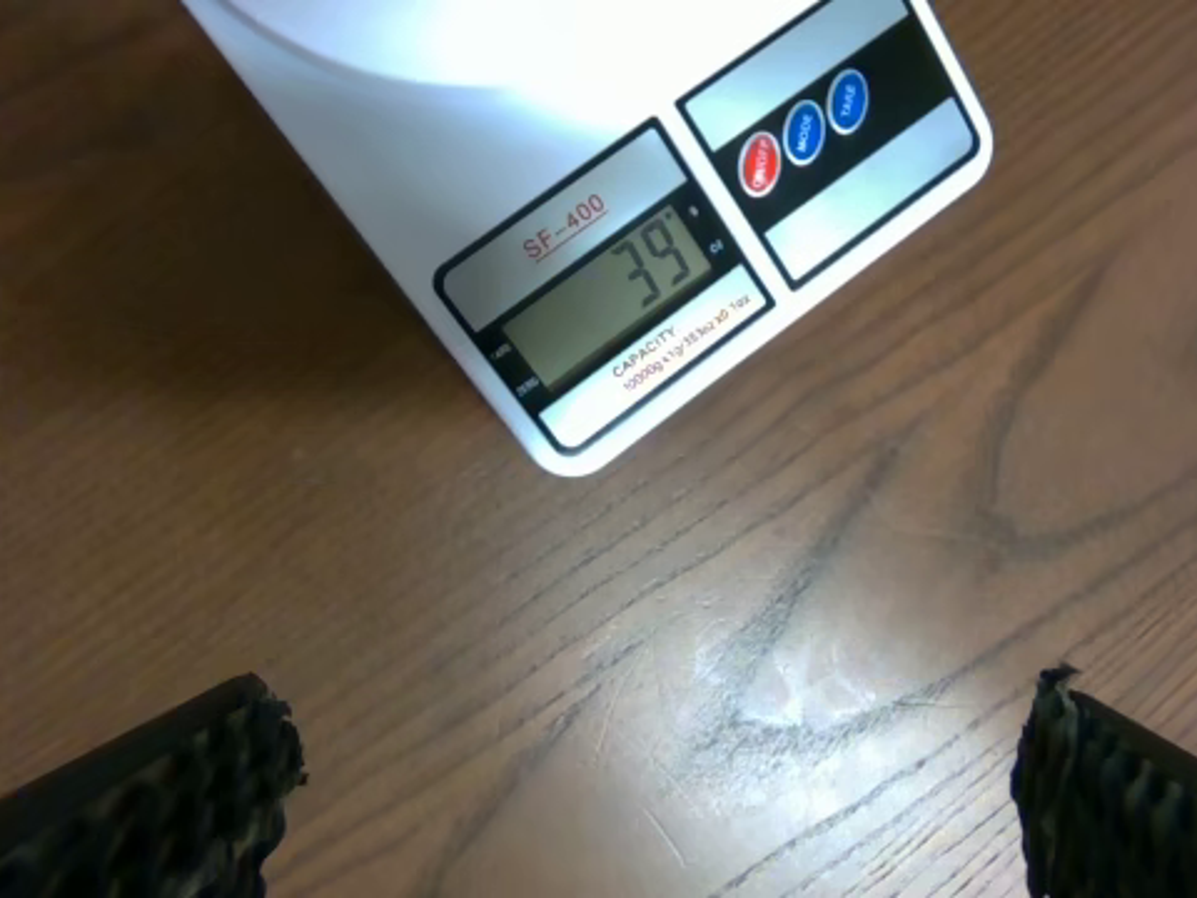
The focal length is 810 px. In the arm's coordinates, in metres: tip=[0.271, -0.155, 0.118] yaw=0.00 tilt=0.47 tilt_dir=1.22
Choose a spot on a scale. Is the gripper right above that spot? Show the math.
Scale: at (619, 173)
Where the gripper would land: (578, 568)
Gap right in the image ≈ 0.007 m
Gap up in the image ≈ 0.099 m
Image right, in the arm's axes = (cos(yaw), sin(yaw)) = (cos(0.00), sin(0.00)) = (1.000, 0.000)
Image up, in the arm's axes = (-sin(yaw), cos(yaw)) = (0.000, 1.000)
Move = gap right × image right + gap up × image up = 0.007 × (1.000, 0.000) + 0.099 × (0.000, 1.000) = (0.007, 0.099) m
Target = tip + move = (0.271, -0.155) + (0.007, 0.099) = (0.278, -0.056) m
Distance to move = √(0.007² + 0.099²) = 0.099 m
Lined up (within 0.02 m)? 0.099 ≥ 0.02, so no
